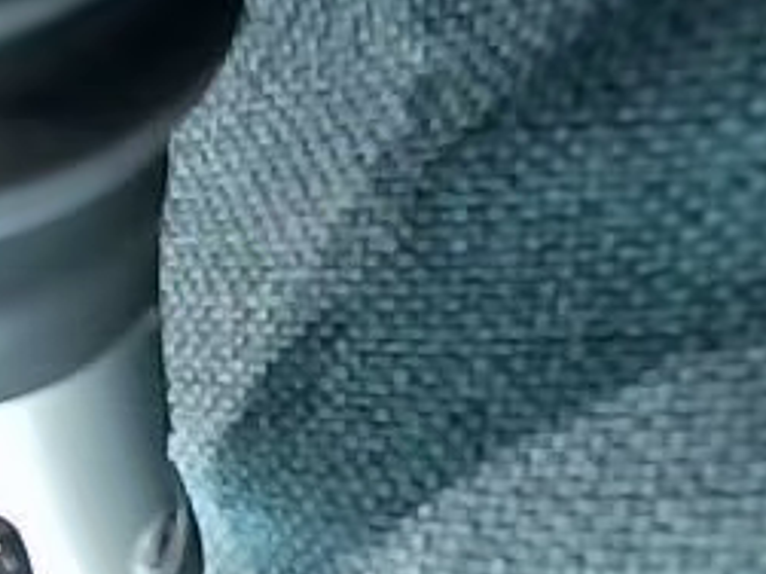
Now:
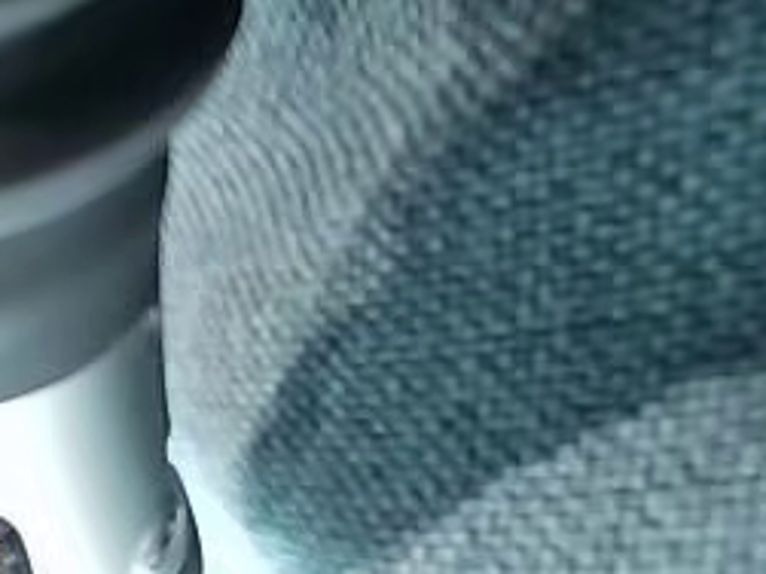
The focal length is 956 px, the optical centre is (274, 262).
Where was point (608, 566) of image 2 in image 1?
moved
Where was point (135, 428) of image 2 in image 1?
on the gripper
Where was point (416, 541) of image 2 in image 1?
moved
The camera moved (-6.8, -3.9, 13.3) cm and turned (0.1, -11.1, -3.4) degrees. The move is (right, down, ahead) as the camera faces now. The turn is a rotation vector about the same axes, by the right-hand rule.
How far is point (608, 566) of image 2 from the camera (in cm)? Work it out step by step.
Same point in image 1: it moved, so can't triangulate
Estimated depth ≈ 6.5 cm
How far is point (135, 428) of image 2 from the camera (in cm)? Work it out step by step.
Same point in image 1: it moves with the camera, so can't triangulate
Estimated depth ≈ 8.4 cm
